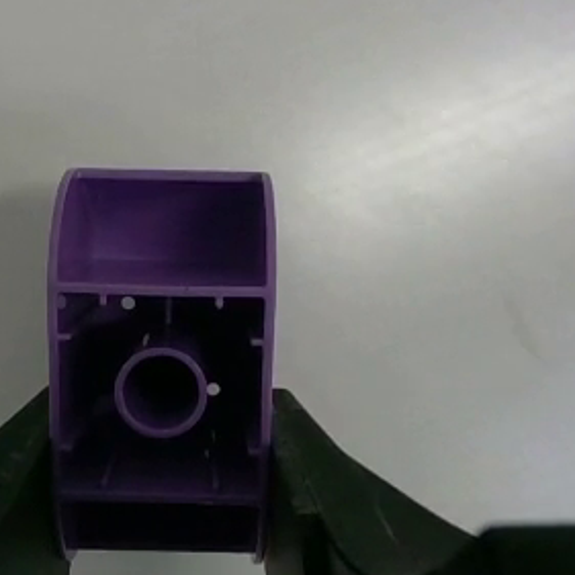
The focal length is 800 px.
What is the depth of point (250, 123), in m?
0.16
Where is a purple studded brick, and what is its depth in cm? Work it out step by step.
Location: (162, 254)
Edges: (161, 172), (161, 547)
Span in pixels = 547 - 172 = 375 px
Actual span ≈ 5.8 cm
Depth = focal length × actual span / span in pixels = 800 × 5.8 / 375 = 12.4 cm
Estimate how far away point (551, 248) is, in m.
0.17
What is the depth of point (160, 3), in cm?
15.4
